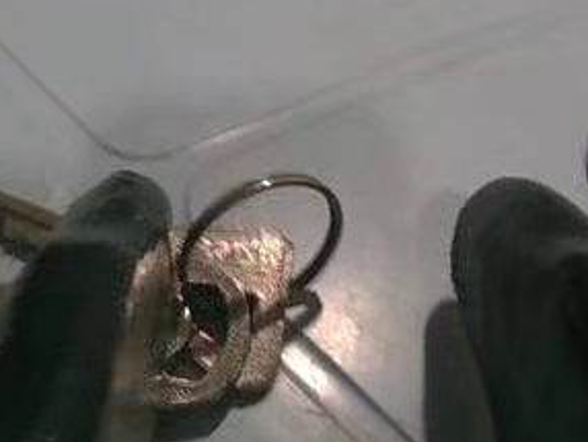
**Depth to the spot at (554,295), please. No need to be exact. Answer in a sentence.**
Along the camera's viewing axis, the spot at (554,295) is 82 millimeters out.

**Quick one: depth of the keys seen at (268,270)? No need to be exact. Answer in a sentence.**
In this image, the depth of the keys seen at (268,270) is roughly 112 millimeters.

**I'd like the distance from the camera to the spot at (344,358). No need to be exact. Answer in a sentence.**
Relative to the camera, the spot at (344,358) sits at a depth of 108 millimeters.

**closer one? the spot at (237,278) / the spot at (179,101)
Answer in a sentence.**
Of the spot at (237,278) and the spot at (179,101), the lower depth value goes to the spot at (237,278).

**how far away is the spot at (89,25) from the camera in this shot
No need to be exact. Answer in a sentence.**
The spot at (89,25) is at a depth of 146 millimeters.

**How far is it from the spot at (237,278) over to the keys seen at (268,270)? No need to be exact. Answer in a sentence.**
The direct distance between the spot at (237,278) and the keys seen at (268,270) works out to 4 millimeters.

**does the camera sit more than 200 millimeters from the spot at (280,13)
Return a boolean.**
False

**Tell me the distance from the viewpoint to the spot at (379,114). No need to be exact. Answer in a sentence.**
Relative to the camera, the spot at (379,114) sits at a depth of 138 millimeters.

